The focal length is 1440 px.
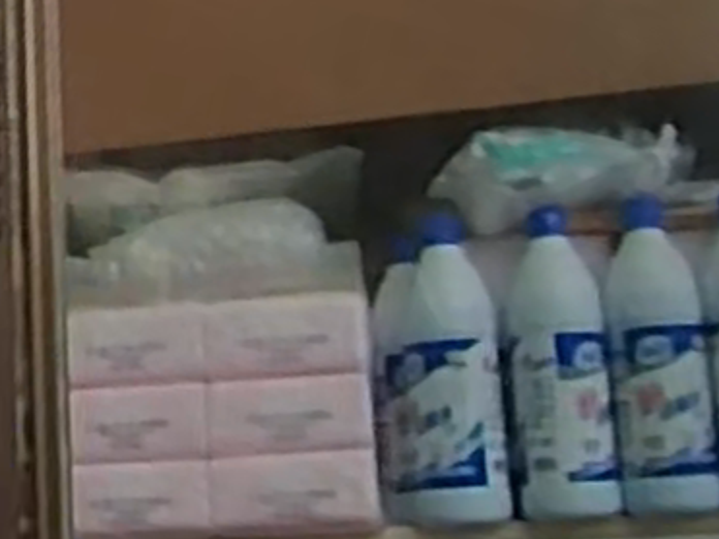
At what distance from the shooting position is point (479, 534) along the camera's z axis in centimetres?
107.0

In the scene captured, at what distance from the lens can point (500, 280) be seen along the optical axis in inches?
42.22

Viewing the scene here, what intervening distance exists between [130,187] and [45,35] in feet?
0.635

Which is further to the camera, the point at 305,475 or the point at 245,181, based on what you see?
the point at 245,181

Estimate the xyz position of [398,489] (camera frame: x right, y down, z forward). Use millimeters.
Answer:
(28, 162, 1077)

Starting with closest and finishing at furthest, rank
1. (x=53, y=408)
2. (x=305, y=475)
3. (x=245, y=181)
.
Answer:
(x=53, y=408) < (x=305, y=475) < (x=245, y=181)

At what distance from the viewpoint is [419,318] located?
3.549 ft

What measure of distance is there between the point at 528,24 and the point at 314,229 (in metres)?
0.372

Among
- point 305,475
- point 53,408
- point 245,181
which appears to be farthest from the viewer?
point 245,181

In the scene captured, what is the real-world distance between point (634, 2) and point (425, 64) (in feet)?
1.031

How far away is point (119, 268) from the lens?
1.072 meters

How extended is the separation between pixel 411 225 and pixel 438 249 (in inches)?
1.64

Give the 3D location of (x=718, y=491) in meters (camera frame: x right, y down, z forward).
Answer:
(0.244, 0.151, 1.013)

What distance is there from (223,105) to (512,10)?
1.656 feet

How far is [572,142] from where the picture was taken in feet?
3.578

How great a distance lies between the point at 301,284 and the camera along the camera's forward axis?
1.078 metres

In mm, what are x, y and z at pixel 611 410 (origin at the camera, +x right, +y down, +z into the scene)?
(180, 101, 1058)

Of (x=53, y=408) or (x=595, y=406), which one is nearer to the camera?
(x=53, y=408)

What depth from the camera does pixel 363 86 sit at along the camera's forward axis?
1.557 metres

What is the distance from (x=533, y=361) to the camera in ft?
3.420

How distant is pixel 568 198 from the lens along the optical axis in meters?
1.096

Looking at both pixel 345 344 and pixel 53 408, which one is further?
pixel 345 344

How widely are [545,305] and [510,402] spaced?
74 millimetres
